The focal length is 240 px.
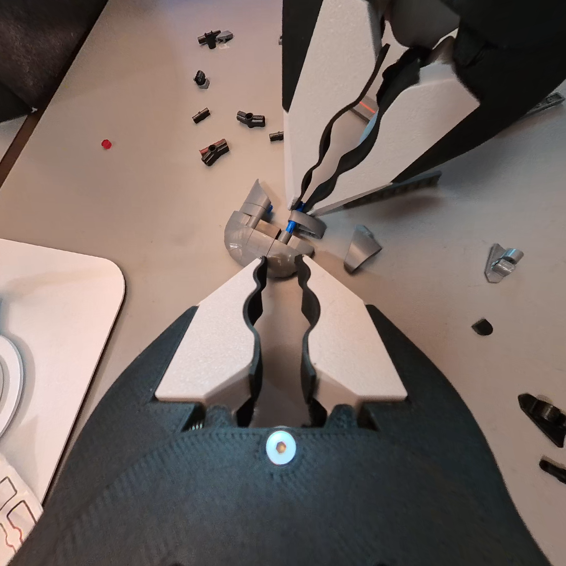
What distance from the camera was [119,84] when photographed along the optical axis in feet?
0.794

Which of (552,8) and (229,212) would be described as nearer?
(552,8)

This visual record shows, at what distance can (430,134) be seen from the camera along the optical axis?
9.5cm

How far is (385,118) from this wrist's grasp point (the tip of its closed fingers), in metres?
0.086

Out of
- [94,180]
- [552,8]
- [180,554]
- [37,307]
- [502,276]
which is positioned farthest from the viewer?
[94,180]

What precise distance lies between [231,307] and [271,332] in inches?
2.55

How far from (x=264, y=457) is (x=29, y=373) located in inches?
8.34

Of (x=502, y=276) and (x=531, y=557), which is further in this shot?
(x=502, y=276)

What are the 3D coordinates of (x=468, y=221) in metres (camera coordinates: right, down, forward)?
(0.119, -0.039, 0.152)

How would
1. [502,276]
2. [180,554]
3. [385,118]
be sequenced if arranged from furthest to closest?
[502,276] > [385,118] > [180,554]

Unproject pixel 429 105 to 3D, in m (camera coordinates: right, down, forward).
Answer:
(0.054, -0.066, 0.088)

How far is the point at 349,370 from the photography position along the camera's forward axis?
2.72 inches

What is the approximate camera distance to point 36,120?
24.8 centimetres

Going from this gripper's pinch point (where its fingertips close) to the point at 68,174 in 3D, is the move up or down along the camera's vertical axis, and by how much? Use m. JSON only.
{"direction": "up", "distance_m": 0.084}

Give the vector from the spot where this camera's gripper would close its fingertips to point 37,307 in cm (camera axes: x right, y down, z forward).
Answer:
(-18.6, 3.4, 2.8)

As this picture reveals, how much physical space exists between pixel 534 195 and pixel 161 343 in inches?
8.84

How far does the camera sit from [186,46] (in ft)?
0.796

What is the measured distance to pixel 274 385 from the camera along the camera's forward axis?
14.4 cm

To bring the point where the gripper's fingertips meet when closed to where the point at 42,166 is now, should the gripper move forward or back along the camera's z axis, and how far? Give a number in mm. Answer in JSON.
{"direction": "forward", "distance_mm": 75}

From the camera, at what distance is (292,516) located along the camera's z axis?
0.041 metres

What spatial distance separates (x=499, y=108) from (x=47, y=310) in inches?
11.06

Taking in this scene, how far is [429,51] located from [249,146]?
13.4cm

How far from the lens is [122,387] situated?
0.212 ft

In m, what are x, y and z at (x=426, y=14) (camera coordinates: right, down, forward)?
(0.051, -0.096, 0.085)

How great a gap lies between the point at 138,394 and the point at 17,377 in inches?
6.88

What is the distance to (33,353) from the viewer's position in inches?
6.68
